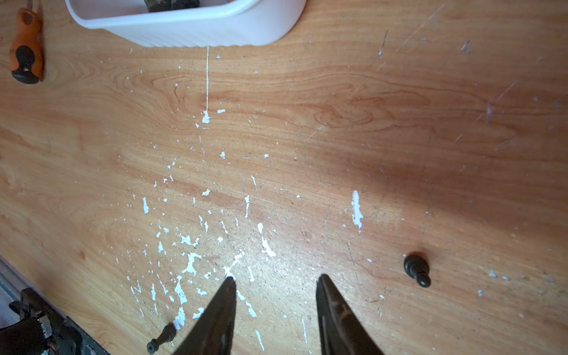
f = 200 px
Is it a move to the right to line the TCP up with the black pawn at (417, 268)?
yep

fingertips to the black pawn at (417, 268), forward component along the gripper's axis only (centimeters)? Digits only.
3.5

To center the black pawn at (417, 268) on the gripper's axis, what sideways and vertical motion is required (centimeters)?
9.7 right, then 3.0 down

